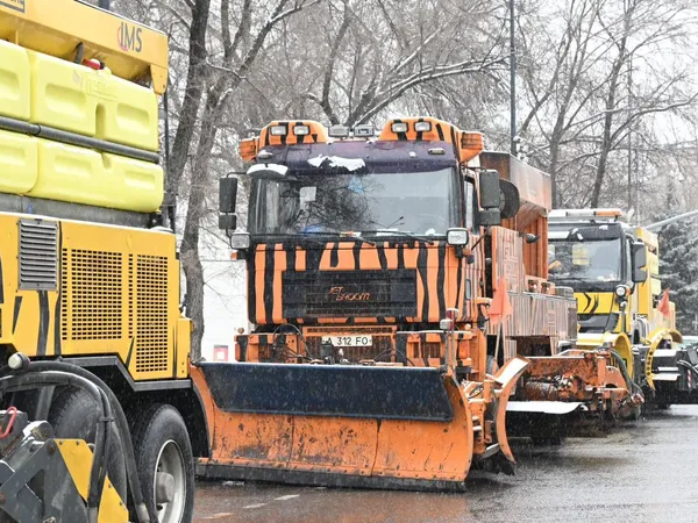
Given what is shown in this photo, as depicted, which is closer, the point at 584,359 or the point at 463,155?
the point at 463,155

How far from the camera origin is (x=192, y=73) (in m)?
20.3

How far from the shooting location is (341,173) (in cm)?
1339

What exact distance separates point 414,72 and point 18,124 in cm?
1968

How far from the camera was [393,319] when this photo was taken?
13180 millimetres

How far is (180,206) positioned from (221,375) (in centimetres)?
1341

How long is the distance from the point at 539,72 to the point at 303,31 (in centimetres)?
778

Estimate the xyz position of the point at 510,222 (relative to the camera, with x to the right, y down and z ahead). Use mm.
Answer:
(1854, -449, 15699)

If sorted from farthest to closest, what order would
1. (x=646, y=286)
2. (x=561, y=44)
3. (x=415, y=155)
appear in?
(x=561, y=44), (x=646, y=286), (x=415, y=155)

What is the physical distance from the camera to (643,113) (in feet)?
123

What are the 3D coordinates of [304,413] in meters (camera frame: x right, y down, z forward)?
(-0.41, 1.38, 12.43)

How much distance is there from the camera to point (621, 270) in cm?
2214

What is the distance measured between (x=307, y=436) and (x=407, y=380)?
1.24m

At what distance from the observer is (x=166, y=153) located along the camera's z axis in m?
10.3

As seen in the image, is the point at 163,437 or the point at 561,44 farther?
the point at 561,44

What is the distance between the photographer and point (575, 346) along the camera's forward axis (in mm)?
18211

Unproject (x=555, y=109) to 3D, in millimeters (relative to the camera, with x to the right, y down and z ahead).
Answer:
(5789, -4258, 38212)

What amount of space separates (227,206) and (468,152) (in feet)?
8.07

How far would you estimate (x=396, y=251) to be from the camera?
13.1 m

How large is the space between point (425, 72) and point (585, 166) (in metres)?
15.3

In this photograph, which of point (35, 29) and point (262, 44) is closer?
point (35, 29)

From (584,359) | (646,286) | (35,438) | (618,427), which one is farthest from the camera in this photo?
(646,286)

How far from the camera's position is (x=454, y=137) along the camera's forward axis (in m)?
13.1
